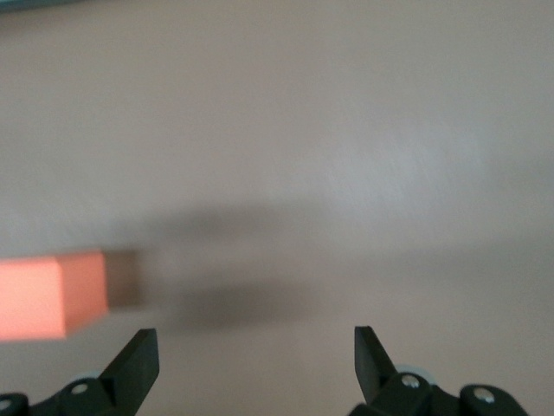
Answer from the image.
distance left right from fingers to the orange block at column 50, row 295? 16.8 cm left
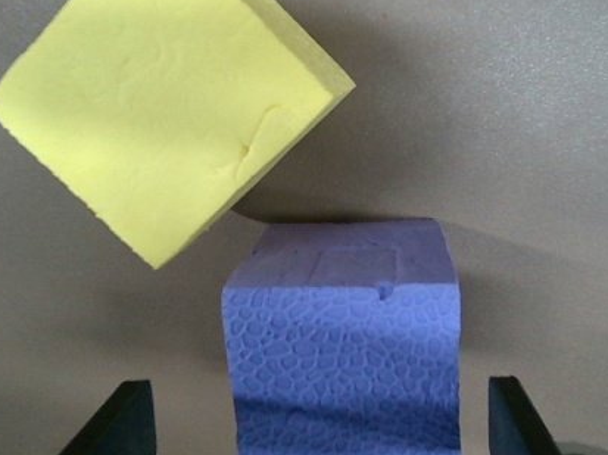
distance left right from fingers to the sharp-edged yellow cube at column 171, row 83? 3.2 cm left
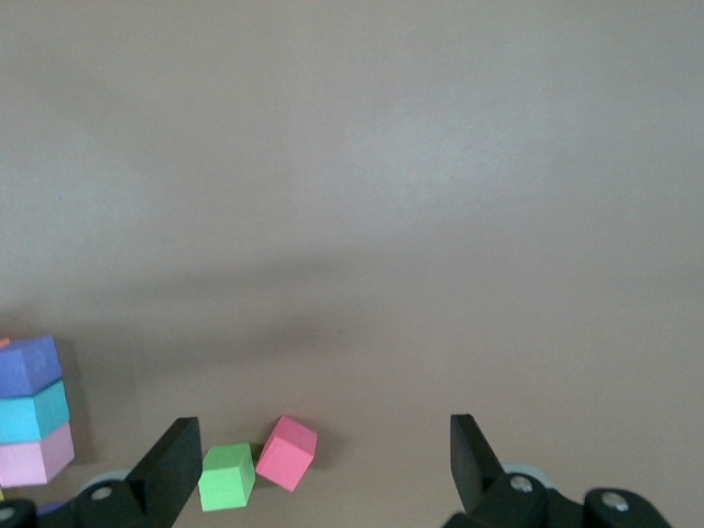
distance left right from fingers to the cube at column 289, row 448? 7.2 cm left
